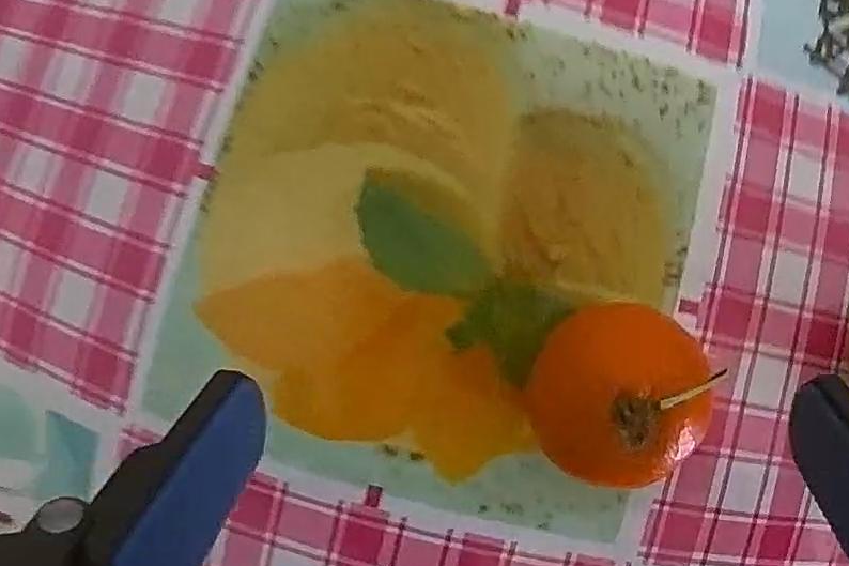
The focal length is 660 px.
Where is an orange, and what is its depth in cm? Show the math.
Location: (610, 362)
Edge pixels: (570, 474), (669, 317)
Apparent span = √((669 − 570)² + (474 − 317)²) = 186 px
Actual span ≈ 3.6 cm
Distance = focal length × actual span / apparent span = 660 × 3.6 / 186 = 12.8 cm
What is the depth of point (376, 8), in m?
0.157
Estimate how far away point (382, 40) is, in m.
0.156
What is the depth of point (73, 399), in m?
0.127
